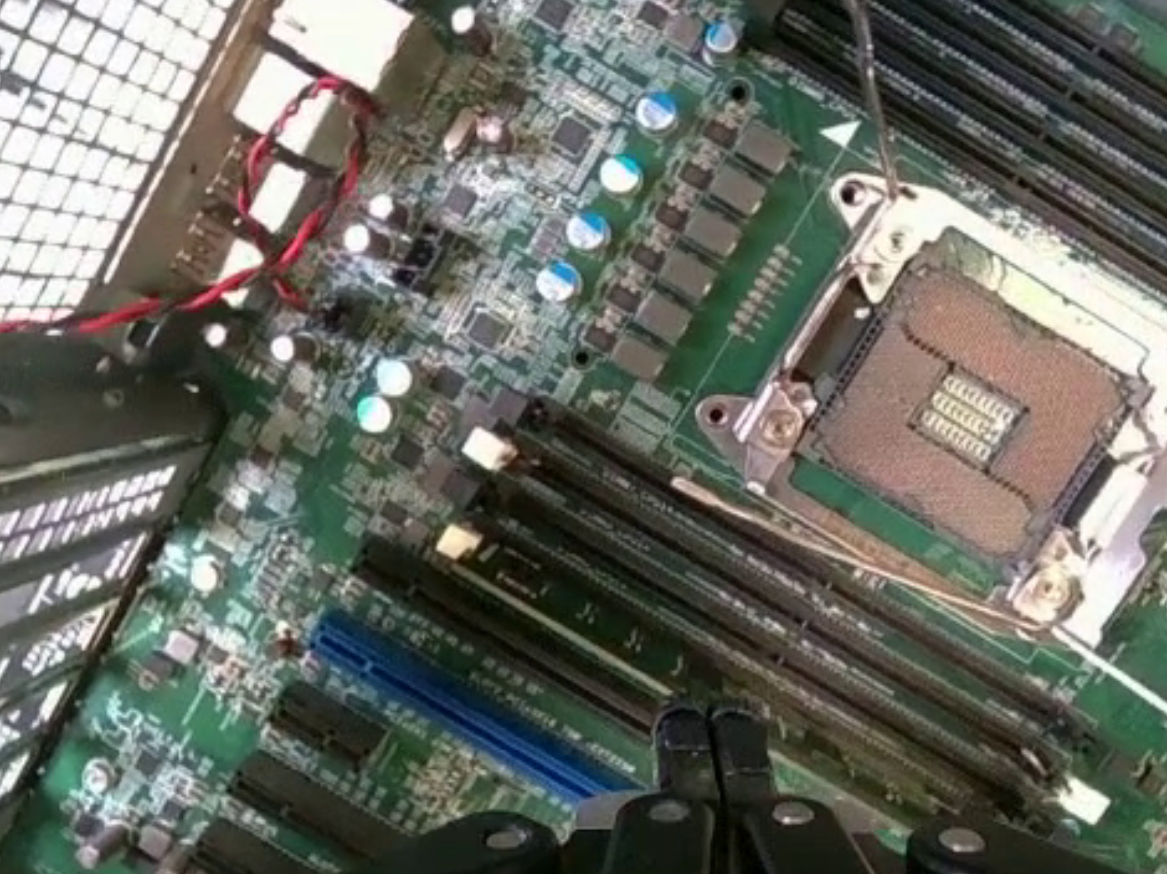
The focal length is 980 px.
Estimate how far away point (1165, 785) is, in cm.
22.2
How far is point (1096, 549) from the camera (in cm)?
21.1
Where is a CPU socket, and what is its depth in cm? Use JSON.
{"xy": [974, 405], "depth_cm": 21.5}
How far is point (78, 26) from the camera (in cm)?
14.3
